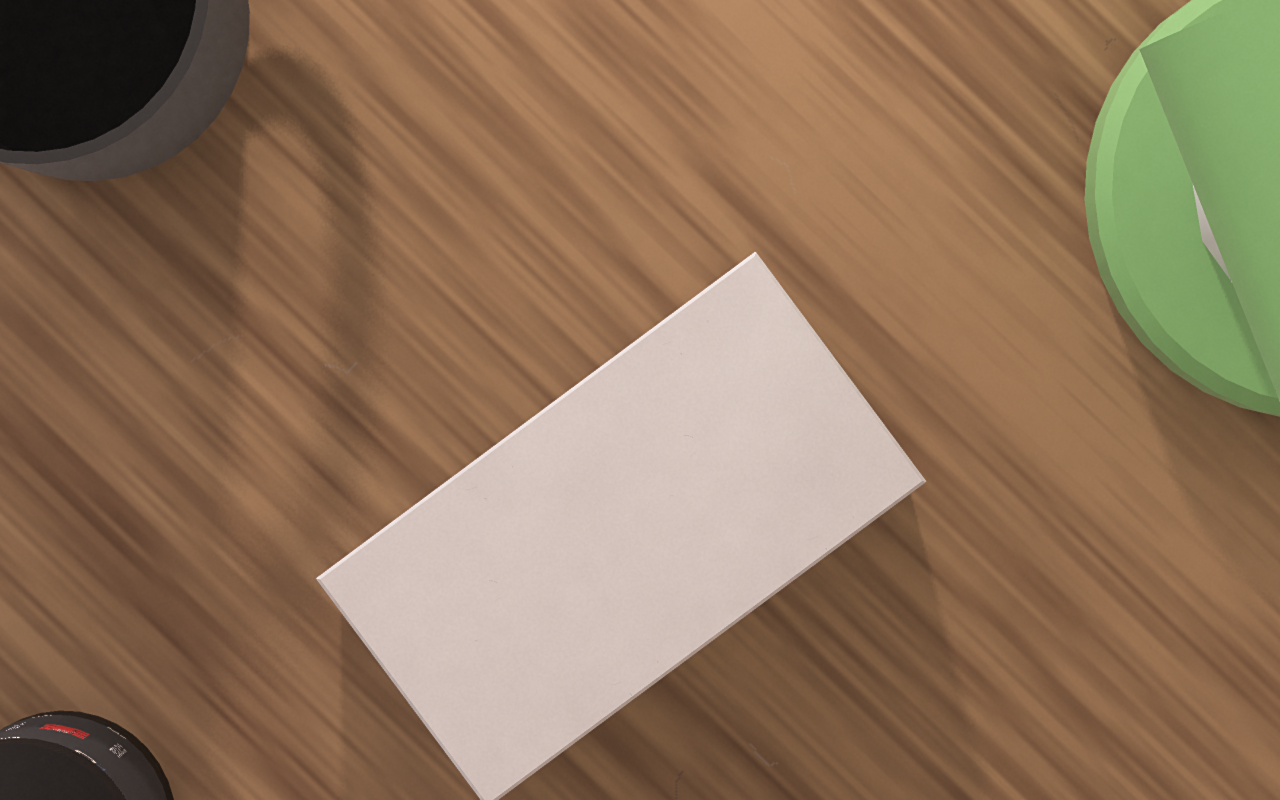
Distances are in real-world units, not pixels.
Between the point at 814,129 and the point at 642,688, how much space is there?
0.573ft

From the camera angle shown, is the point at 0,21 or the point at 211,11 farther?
the point at 0,21

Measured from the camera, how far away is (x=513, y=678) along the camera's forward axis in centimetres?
111.5

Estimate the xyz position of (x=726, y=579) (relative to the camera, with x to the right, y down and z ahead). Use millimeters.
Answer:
(21, 44, 1115)

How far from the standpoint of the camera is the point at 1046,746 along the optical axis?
1207mm

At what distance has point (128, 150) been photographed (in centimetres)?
112.7

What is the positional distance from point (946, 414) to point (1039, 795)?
10.4 centimetres

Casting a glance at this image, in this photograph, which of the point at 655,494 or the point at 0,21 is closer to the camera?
the point at 655,494

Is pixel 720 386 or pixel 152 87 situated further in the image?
pixel 152 87

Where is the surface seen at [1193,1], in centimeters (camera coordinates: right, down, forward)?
(14.3, -10.3, 117.3)

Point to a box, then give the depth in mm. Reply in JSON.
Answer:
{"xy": [621, 529], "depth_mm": 1115}

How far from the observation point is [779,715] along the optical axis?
1.206m

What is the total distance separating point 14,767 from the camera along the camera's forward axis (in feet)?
3.607

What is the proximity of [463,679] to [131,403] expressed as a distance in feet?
0.477

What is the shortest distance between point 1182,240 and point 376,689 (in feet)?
0.800

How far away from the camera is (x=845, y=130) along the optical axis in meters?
1.205

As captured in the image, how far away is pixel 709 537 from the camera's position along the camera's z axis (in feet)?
3.658

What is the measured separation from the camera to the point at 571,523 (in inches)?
43.89
